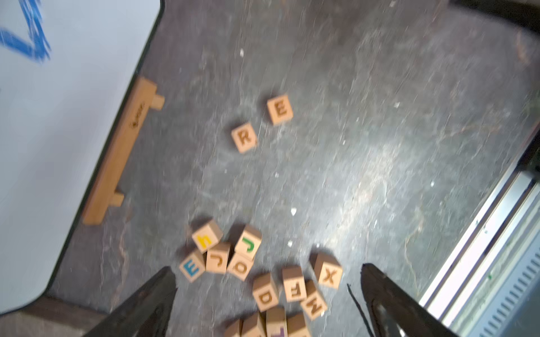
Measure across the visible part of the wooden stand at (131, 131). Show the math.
True span ≈ 19.2 cm
Edges: (93, 224), (153, 82)
Span in the image = √((153 - 93)² + (224 - 82)²) = 154 px
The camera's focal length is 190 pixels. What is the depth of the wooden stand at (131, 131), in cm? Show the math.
Depth = focal length · true span / span in the image = 190 · 19.2 / 154 = 23.7 cm
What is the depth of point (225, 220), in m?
0.299
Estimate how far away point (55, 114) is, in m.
0.197
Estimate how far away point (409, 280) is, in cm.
29.7
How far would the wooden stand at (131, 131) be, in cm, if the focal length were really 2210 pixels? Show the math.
Depth = focal length · true span / span in the image = 2210 · 19.2 / 154 = 275.5 cm
